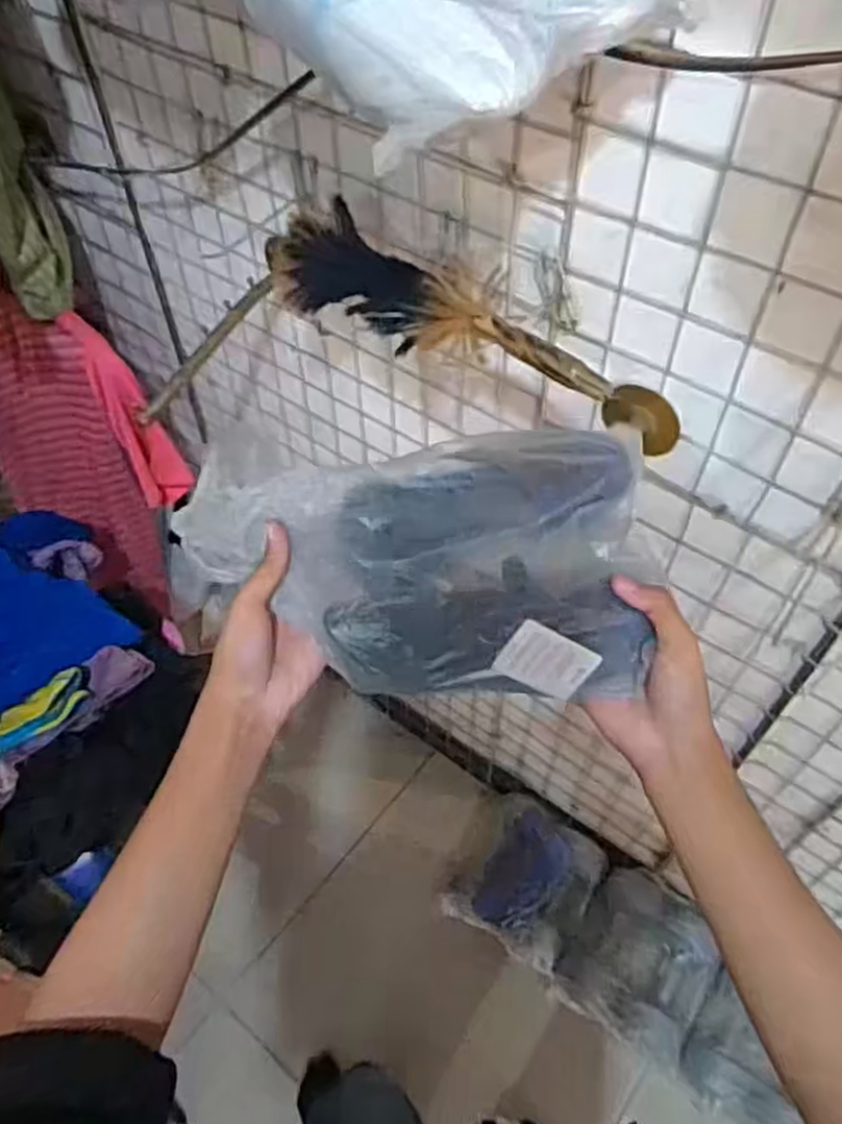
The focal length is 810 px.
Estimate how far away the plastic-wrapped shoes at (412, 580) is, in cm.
50.1
